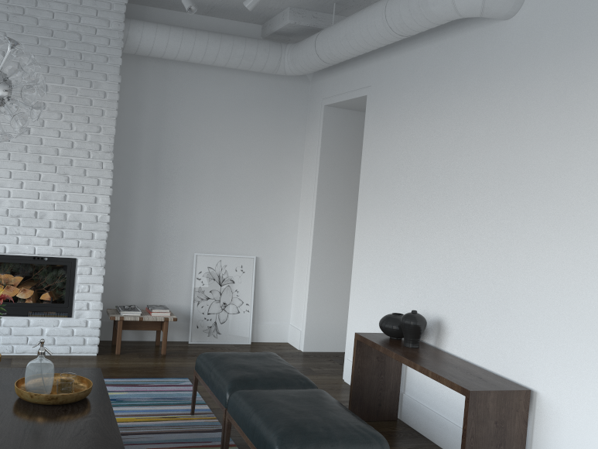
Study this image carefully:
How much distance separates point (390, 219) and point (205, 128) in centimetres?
234

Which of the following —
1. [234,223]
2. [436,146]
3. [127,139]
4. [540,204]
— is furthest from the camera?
[234,223]

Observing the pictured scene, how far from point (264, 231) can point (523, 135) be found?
11.6 feet

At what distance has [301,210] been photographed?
7.12 meters

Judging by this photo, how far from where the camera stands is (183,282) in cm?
677

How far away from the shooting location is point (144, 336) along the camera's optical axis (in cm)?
666

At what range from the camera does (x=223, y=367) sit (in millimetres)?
4198

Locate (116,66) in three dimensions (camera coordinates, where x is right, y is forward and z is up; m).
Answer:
(-1.58, 5.84, 1.37)

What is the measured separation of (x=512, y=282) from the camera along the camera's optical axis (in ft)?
13.0

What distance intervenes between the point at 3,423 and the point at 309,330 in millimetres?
4053

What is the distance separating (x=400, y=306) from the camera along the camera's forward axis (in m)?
5.12

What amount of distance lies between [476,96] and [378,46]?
1.02 meters

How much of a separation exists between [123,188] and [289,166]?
1.71 metres

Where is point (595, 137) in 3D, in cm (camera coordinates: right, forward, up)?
(146, 345, 43)

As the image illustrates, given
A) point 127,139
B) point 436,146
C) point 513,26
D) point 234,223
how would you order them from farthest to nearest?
point 234,223 → point 127,139 → point 436,146 → point 513,26

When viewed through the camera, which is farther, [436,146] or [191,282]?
[191,282]

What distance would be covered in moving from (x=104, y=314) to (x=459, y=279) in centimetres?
359

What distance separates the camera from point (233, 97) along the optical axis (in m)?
6.82

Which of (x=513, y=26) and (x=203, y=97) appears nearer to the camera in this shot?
(x=513, y=26)

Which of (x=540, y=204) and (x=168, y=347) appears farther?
(x=168, y=347)

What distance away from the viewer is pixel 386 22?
468 cm

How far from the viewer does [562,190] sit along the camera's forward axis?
364cm

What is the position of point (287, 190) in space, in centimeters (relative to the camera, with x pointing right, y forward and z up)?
(-12, 709, 36)
